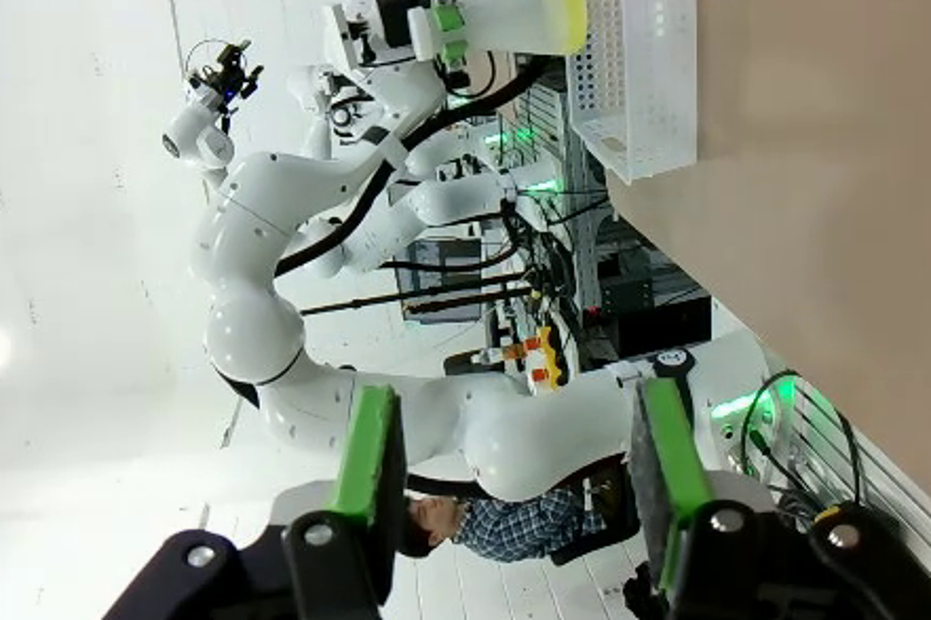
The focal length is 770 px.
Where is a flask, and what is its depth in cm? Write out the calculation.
Pixel: (516, 15)
Edges: (461, 6), (585, 6)
Span in pixels = 585 − 461 = 124 px
Physical span ≈ 12.8 cm
Distance = focal length × physical span ÷ span in pixels = 770 × 12.8 ÷ 124 = 79.5 cm
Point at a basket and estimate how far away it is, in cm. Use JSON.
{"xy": [642, 24], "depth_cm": 66.7}
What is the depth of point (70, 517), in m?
3.741
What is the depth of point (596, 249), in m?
2.065
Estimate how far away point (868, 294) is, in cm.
46.5
